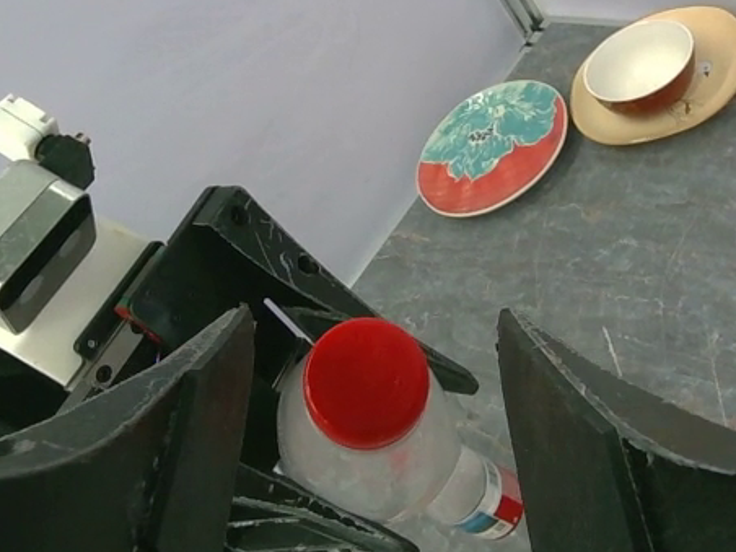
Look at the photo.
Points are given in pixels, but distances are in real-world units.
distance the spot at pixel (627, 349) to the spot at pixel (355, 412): 0.498 m
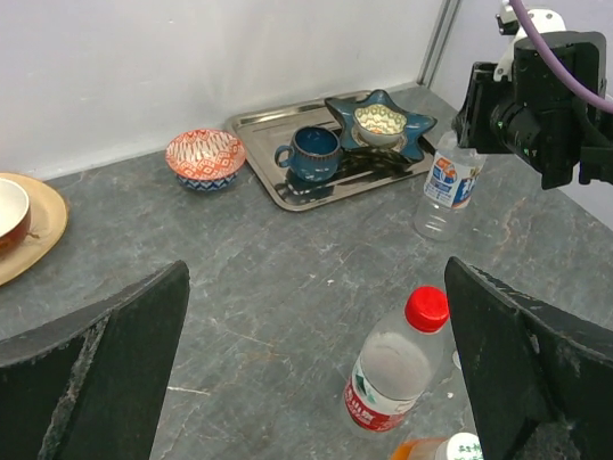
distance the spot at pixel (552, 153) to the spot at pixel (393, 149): 0.408 m
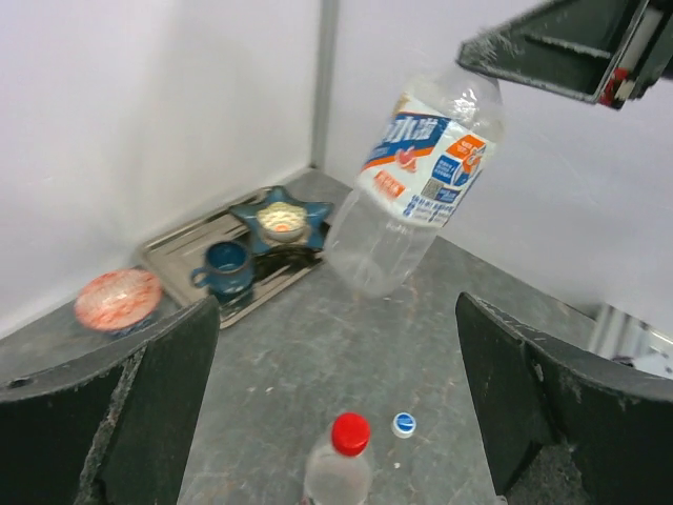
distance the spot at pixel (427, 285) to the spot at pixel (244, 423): 0.409 m
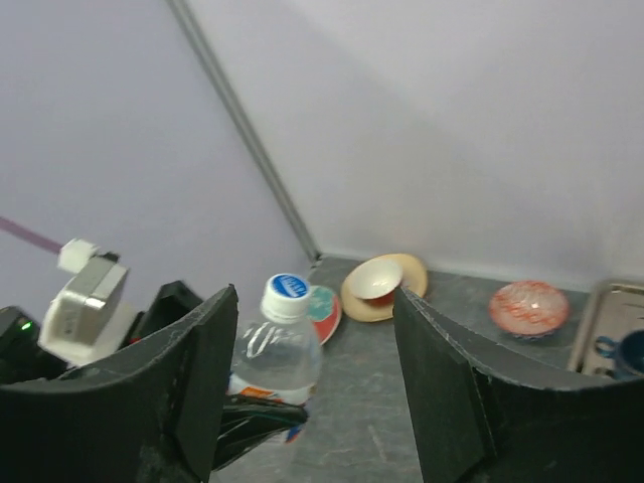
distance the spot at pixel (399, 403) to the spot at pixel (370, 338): 0.158 m
